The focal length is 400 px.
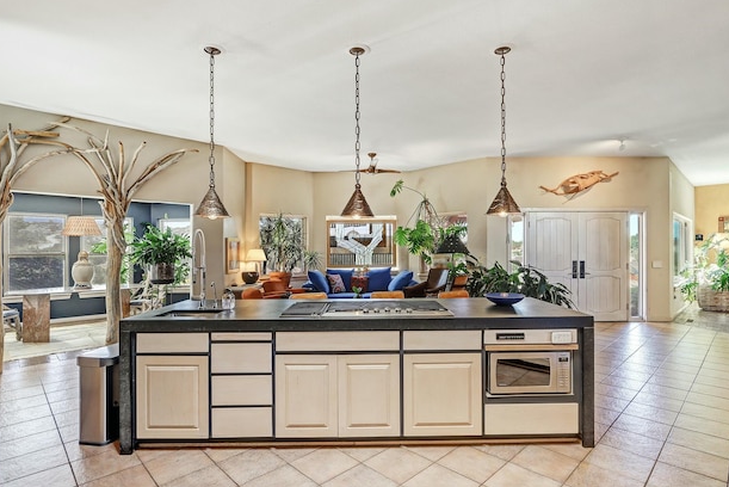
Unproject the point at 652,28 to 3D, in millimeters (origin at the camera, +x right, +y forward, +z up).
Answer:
(2103, 2935, 1574)

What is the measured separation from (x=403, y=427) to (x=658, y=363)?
3.62 meters

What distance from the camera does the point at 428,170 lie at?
808 centimetres

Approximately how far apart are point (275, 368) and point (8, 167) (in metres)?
4.19

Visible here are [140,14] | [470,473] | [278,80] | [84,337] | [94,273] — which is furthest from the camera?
[94,273]

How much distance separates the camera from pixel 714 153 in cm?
654

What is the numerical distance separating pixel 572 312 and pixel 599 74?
2363 millimetres

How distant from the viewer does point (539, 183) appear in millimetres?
6930

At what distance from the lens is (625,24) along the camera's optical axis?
2.90 meters

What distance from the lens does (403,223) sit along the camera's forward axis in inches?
329

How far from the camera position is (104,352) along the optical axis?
9.44 ft

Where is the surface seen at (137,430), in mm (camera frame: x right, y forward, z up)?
(-1489, 2669, -1228)

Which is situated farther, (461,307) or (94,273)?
(94,273)

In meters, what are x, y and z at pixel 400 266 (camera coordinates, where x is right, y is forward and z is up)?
(0.76, 8.55, -0.49)

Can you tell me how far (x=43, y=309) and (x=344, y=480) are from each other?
558 centimetres

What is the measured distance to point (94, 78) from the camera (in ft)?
13.0

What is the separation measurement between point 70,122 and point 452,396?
569 centimetres

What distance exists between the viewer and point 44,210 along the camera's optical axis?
23.2ft

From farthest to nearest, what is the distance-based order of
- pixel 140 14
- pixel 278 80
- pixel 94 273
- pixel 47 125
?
pixel 94 273 > pixel 47 125 > pixel 278 80 > pixel 140 14

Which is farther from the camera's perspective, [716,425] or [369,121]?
[369,121]

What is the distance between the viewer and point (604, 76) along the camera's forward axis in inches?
149

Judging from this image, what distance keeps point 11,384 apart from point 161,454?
2541 mm
